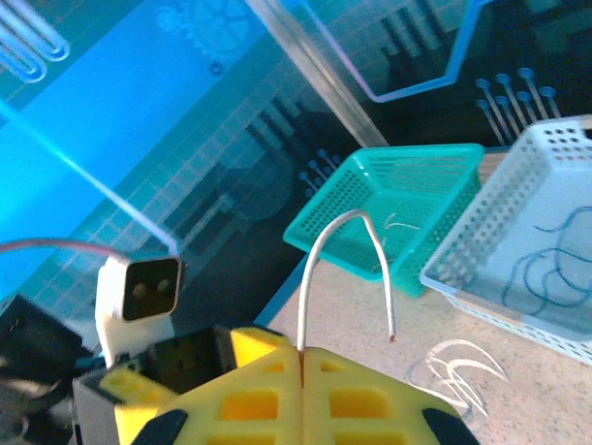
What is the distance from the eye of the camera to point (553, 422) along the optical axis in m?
0.36

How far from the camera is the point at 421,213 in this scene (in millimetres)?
695

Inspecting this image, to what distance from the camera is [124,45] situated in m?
0.69

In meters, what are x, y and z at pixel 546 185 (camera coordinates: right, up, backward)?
(0.367, 0.054, -0.548)

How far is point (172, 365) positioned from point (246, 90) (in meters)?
0.67

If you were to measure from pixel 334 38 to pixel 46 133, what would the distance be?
571 mm

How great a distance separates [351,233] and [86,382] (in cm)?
66.3

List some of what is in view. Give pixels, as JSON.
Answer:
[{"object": "white cable", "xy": [351, 214]}]

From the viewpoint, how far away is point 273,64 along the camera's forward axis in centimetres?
82.6

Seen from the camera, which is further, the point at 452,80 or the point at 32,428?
the point at 452,80

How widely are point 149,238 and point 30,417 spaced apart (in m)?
0.49

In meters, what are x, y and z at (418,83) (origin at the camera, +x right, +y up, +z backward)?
(0.233, 0.265, -0.724)

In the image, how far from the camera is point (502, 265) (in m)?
0.51

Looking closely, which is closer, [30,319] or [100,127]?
[30,319]

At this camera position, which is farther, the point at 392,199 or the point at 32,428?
the point at 392,199

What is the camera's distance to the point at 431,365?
1.587ft

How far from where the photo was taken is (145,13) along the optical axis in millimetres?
704

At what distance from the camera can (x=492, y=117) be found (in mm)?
668
